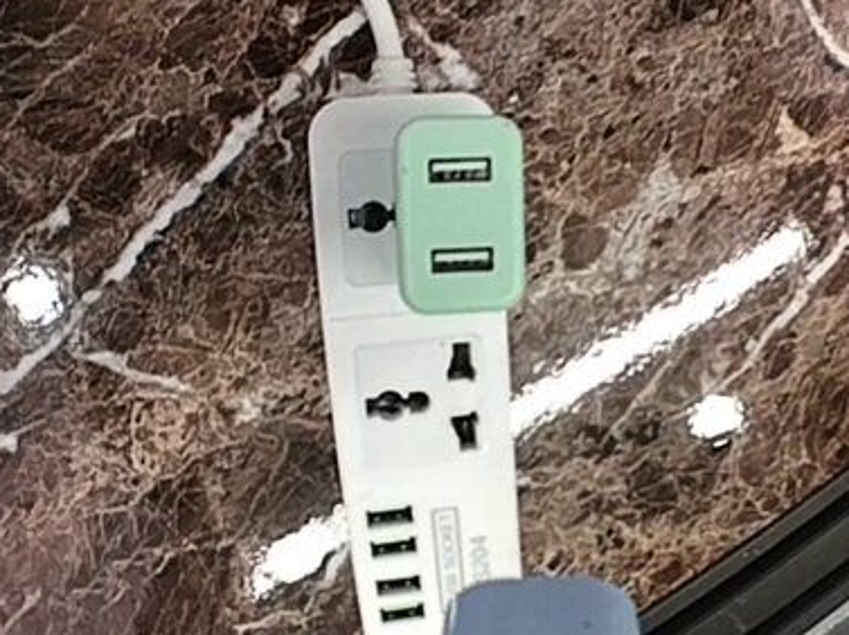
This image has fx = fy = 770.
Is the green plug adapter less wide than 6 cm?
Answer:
yes
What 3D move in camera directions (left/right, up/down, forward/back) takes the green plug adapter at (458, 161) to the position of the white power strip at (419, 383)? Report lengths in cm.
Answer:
left 1.5 cm, then down 4.5 cm, then forward 5.4 cm
